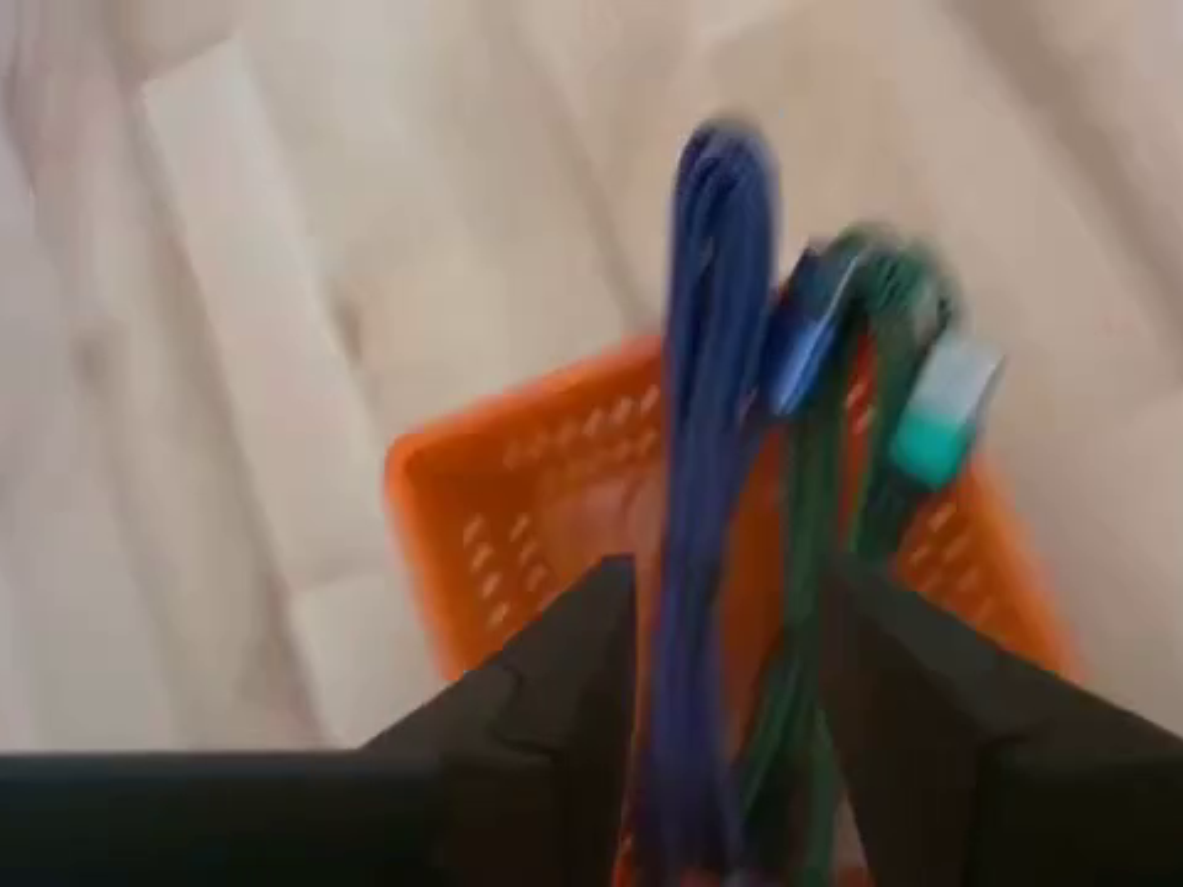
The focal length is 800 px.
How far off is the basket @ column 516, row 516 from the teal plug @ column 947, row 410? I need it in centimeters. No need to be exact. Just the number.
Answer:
11
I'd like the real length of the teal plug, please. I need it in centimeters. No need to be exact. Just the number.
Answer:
3
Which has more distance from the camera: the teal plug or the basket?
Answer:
basket
